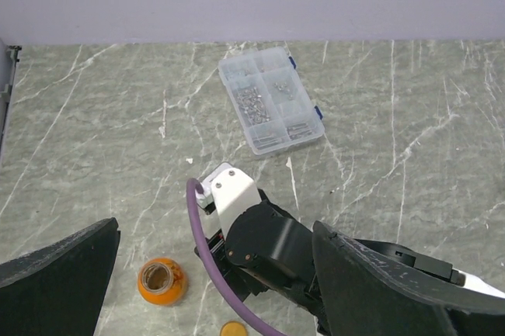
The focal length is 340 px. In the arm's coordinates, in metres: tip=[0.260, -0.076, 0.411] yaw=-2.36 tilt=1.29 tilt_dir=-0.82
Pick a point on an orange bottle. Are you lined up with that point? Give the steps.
Orange bottle: at (161, 275)
Going straight down, the gripper lands at: (200, 301)
Error right in the picture ~ -0.053 m
Error up in the picture ~ 0.025 m
Picture right, in the arm's axes = (cos(yaw), sin(yaw)) = (cos(-2.36), sin(-2.36)) = (-0.710, -0.704)
Picture up, in the arm's axes = (-sin(yaw), cos(yaw)) = (0.704, -0.710)
Move = error right * picture right + error up * picture up = -0.053 * (-0.710, -0.704) + 0.025 * (0.704, -0.710) = (0.055, 0.020) m
Goal = tip + move = (0.260, -0.076) + (0.055, 0.020) = (0.315, -0.056) m
Distance to move = sqrt(0.055**2 + 0.020**2) = 0.059 m
Lined up (within 0.02 m)? 0.059 >= 0.02, so no
